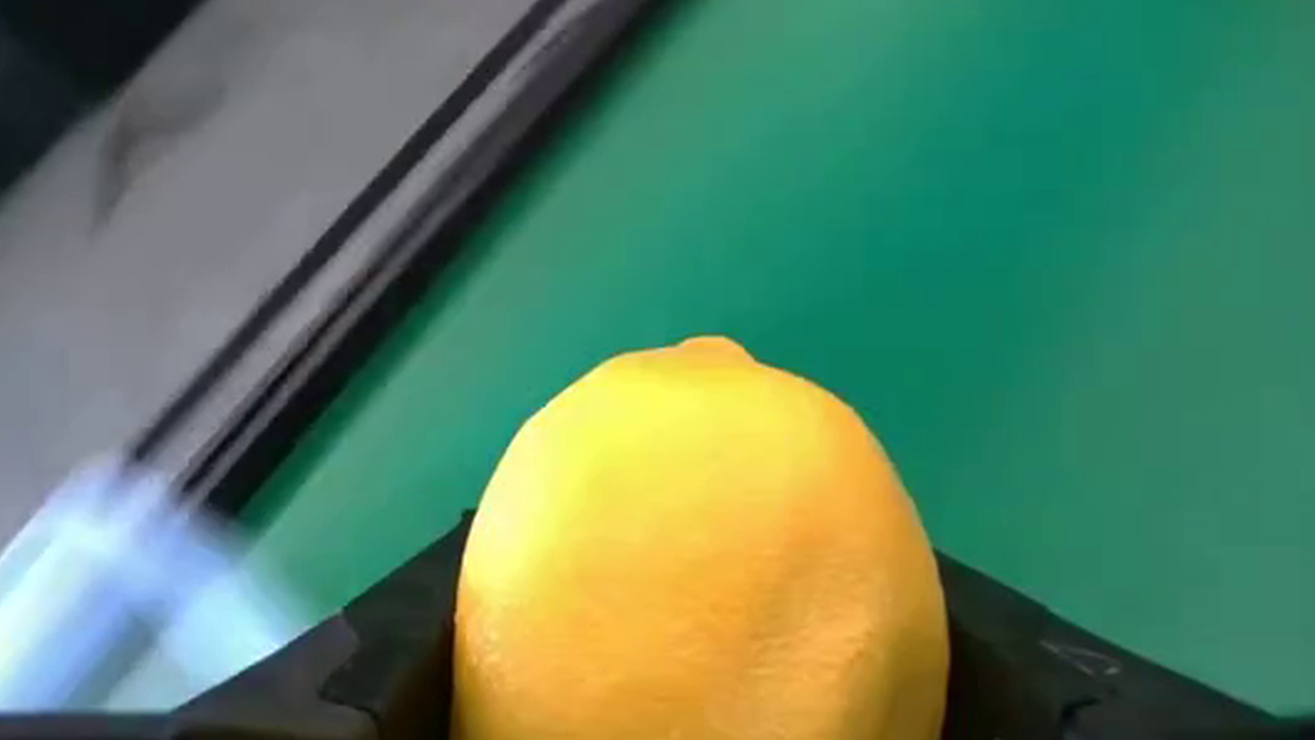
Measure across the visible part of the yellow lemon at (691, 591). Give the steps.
Real span ~ 4.5 cm
Edge pixels: (457, 591), (941, 591)
Span in pixels = 941 - 457 = 484 px
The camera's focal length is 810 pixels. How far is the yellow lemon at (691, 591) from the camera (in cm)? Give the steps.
Depth = focal length * real span / span in pixels = 810 * 4.5 / 484 = 7.5 cm
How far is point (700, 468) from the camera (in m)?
0.074
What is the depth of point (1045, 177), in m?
0.256
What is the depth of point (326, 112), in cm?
179.6
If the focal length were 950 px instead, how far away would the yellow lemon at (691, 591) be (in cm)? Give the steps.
Depth = focal length * real span / span in pixels = 950 * 4.5 / 484 = 8.8 cm
